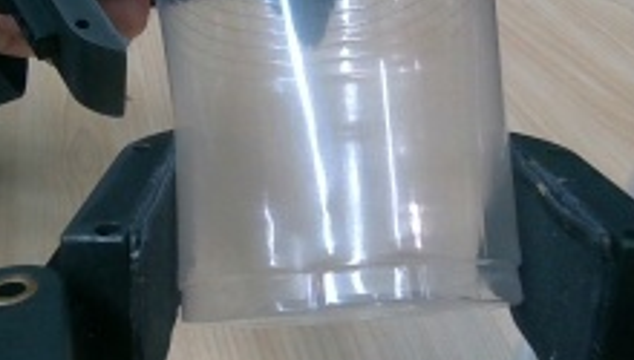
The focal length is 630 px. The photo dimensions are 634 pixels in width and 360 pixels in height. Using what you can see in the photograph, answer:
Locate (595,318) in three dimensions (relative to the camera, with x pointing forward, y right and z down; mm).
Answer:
(75, 32, 16)

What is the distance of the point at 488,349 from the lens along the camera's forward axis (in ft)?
1.02

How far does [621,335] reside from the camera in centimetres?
7.5

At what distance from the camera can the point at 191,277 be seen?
84 millimetres

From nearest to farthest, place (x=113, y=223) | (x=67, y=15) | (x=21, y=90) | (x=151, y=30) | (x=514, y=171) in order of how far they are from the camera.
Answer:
(x=113, y=223)
(x=514, y=171)
(x=67, y=15)
(x=21, y=90)
(x=151, y=30)

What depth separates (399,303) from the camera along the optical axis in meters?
0.08

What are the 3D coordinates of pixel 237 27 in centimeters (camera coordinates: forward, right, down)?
(8.1, -1.0, -2.0)

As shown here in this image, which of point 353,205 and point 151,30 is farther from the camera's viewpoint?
point 151,30

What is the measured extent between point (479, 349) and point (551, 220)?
24.6cm

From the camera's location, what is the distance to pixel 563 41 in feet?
1.65

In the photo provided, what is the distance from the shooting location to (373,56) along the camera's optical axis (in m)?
0.08

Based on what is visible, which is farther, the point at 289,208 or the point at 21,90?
the point at 21,90

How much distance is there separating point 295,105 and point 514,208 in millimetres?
35

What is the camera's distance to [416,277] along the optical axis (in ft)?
0.26

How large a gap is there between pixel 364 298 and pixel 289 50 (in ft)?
0.11

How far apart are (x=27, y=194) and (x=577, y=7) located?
460 mm

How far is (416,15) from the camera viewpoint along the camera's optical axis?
0.267ft

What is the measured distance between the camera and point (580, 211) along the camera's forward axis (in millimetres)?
78

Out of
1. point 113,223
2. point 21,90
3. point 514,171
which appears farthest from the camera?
point 21,90

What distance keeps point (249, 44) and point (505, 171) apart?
4.1 centimetres

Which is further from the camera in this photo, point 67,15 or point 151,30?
point 151,30

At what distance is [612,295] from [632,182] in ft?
0.30

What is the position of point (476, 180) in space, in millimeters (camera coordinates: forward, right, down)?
(86, 21, 0)
